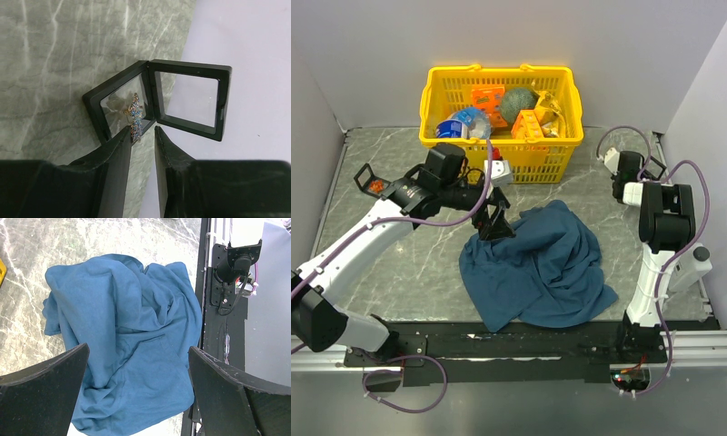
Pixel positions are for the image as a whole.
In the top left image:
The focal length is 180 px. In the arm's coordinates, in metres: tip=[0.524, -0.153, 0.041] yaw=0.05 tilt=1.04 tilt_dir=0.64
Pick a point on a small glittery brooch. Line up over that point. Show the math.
Small glittery brooch: at (135, 115)
Spot straight below the gripper: (133, 127)
Gap right in the picture ≈ 0.008 m
Gap up in the picture ≈ 0.007 m
Picture right, in the arm's axes = (cos(yaw), sin(yaw)) = (cos(0.05), sin(0.05)) = (0.999, 0.050)
Picture up, in the arm's axes = (-sin(yaw), cos(yaw)) = (-0.050, 0.999)
Move = gap right * picture right + gap up * picture up = 0.008 * (0.999, 0.050) + 0.007 * (-0.050, 0.999) = (0.008, 0.007) m
New position = tip + move = (0.524, -0.153) + (0.008, 0.007) = (0.532, -0.146) m
Length of the move = sqrt(0.008^2 + 0.007^2) = 0.011 m
Lined up before moving (within 0.02 m)? 0.011 < 0.02, so yes
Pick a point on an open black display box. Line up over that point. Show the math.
Open black display box: at (98, 106)
Spot straight below the gripper: (133, 127)
Gap right in the picture ≈ -0.030 m
Gap up in the picture ≈ 0.027 m
Picture right, in the arm's axes = (cos(yaw), sin(yaw)) = (cos(0.05), sin(0.05)) = (0.999, 0.050)
Picture up, in the arm's axes = (-sin(yaw), cos(yaw)) = (-0.050, 0.999)
Move = gap right * picture right + gap up * picture up = -0.030 * (0.999, 0.050) + 0.027 * (-0.050, 0.999) = (-0.031, 0.025) m
New position = tip + move = (0.524, -0.153) + (-0.031, 0.025) = (0.493, -0.128) m
Length of the move = sqrt((-0.031)^2 + 0.025^2) = 0.040 m
Lined up before moving (within 0.02 m)? 0.040 >= 0.02, so no
